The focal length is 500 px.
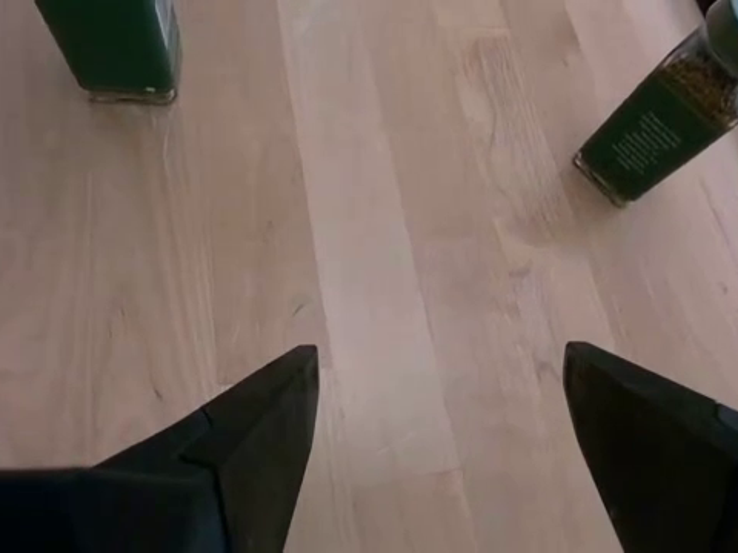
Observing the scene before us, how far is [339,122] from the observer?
0.260 metres

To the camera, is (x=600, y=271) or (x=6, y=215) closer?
(x=6, y=215)

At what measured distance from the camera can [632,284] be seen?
256mm

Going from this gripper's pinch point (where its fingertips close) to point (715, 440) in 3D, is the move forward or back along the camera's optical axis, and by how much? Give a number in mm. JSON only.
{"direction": "back", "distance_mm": 46}

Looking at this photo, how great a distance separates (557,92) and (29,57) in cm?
27.9

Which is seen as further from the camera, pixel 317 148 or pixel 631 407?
pixel 317 148

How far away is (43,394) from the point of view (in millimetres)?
194

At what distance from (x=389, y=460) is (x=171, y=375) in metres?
0.095

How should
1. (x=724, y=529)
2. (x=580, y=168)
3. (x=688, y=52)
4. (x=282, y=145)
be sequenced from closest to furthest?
(x=724, y=529) < (x=688, y=52) < (x=282, y=145) < (x=580, y=168)

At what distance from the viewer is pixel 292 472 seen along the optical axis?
0.298 feet

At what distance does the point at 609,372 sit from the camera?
0.087 metres

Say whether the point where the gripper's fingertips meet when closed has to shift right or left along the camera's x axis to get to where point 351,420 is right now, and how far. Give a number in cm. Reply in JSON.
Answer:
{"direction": "left", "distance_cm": 2.3}

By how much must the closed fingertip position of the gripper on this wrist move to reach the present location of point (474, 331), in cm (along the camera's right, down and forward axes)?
(3.4, 0.6, 12.4)

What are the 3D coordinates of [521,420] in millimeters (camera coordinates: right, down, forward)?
(69, 65, 220)

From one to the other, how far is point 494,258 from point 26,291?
0.206 metres

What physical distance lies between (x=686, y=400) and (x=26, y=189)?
0.827 feet

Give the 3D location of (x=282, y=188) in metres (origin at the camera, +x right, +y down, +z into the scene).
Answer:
(-0.041, -0.042, 0.241)

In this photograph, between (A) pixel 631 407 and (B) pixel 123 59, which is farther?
(B) pixel 123 59

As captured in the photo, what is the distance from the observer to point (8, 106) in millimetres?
233

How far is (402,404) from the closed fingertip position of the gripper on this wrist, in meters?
0.112

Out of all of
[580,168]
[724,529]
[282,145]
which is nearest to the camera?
[724,529]

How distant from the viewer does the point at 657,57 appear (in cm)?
32.1

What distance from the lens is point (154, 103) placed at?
245mm

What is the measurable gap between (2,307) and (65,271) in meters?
0.026

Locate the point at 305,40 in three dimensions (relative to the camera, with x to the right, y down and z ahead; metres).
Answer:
(-0.035, -0.129, 0.275)

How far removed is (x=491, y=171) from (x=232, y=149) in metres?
0.133

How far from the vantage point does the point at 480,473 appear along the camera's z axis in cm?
21.0
